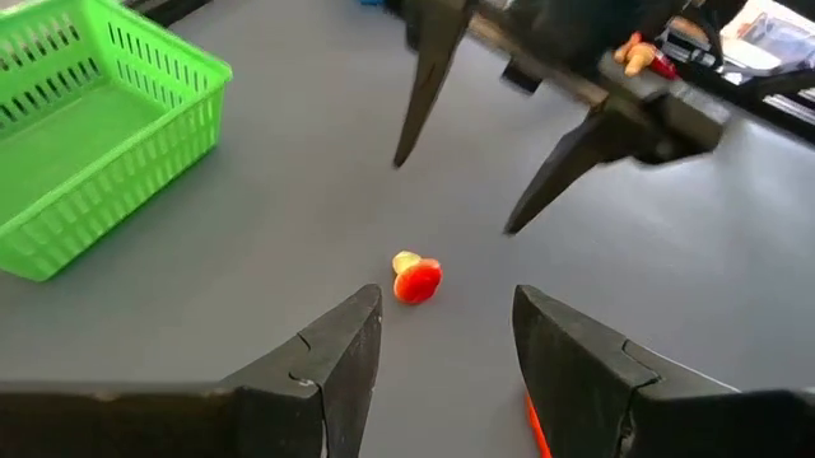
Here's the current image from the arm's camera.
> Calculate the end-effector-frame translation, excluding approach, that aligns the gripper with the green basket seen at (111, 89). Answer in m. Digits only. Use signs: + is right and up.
(-0.212, 0.053)
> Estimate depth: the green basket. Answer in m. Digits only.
0.274
